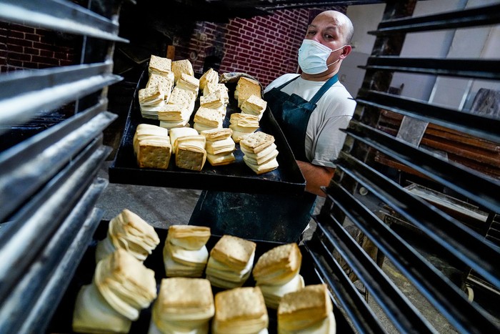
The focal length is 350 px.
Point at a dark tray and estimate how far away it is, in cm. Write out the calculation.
Position in the image: (208, 173)
Opposite edges: (117, 151), (300, 172)
Size in pixels = √((300 − 117)² + (172 − 151)²) = 184 px
True size ≈ 38.1 cm
Distance from the camera = focal length × true size ÷ size in pixels = 350 × 38.1 ÷ 184 = 72.5 cm
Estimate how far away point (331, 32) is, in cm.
126.8
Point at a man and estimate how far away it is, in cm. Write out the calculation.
Position in the image: (305, 137)
Opposite edges: (251, 238), (348, 19)
Size in pixels = √((348 − 251)² + (238 − 19)²) = 240 px
True size ≈ 79.8 cm
Distance from the camera = focal length × true size ÷ size in pixels = 350 × 79.8 ÷ 240 = 116.4 cm
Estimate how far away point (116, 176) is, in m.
0.68
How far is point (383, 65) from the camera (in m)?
0.55
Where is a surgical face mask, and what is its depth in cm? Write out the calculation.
Position in the image: (314, 56)
Opposite edges: (298, 58), (339, 58)
Size in pixels = 339 − 298 = 41 px
True size ≈ 14.9 cm
Distance from the camera = focal length × true size ÷ size in pixels = 350 × 14.9 ÷ 41 = 127.2 cm
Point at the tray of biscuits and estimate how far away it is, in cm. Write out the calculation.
Position in the image: (203, 134)
Opposite edges: (128, 114), (294, 159)
Size in pixels = √((294 − 128)² + (159 − 114)²) = 172 px
True size ≈ 40.8 cm
Distance from the camera = focal length × true size ÷ size in pixels = 350 × 40.8 ÷ 172 = 83.0 cm
